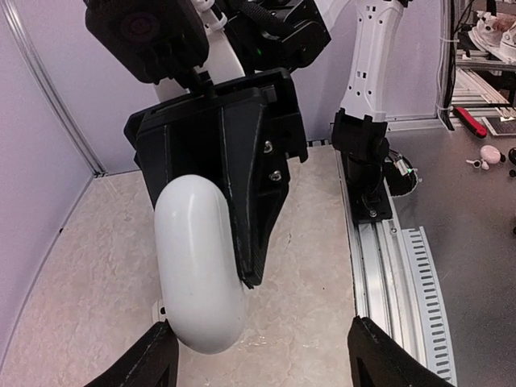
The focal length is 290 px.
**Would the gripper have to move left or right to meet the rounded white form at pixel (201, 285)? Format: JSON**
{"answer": "left"}

